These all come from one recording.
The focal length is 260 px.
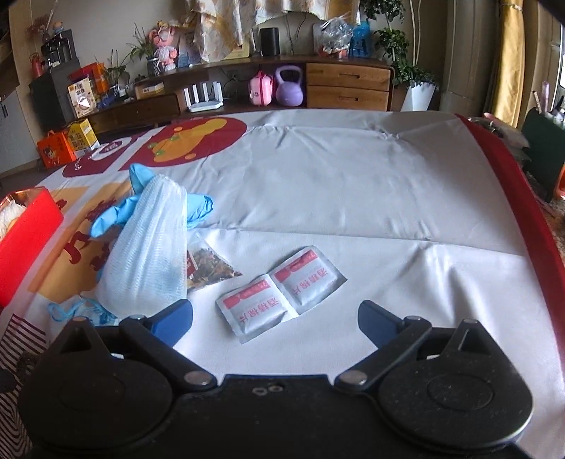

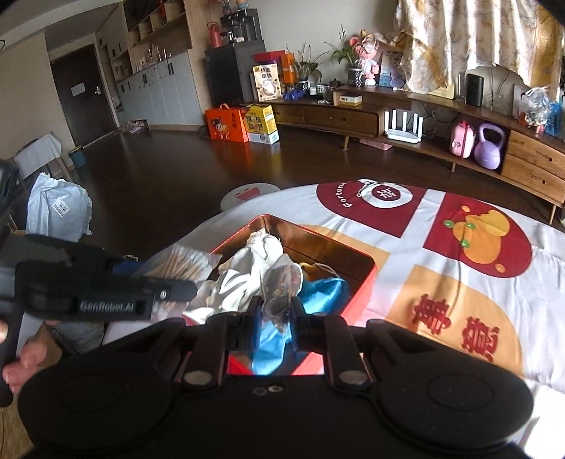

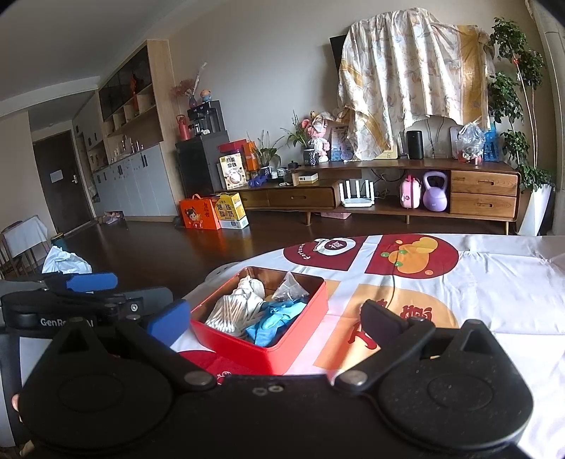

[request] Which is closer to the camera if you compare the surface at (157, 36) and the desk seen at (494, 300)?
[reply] The desk seen at (494, 300) is nearer.
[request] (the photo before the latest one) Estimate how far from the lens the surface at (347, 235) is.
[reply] 421 millimeters or so.
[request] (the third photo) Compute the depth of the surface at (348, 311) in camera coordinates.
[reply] Close to 458 millimeters.
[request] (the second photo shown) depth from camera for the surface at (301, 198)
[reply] Around 522 millimeters.
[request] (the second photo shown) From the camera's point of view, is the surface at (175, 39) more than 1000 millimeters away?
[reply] yes
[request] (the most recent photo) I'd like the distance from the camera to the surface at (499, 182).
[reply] 1203 millimeters from the camera.
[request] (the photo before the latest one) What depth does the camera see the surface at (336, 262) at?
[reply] The surface at (336, 262) sits about 344 millimeters away.
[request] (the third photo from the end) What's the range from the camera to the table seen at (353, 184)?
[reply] 319 millimeters or so.
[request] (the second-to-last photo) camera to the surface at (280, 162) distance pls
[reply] The depth is 1835 millimeters.
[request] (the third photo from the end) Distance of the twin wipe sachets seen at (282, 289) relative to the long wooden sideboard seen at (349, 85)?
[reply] Straight line: 1540 millimeters.
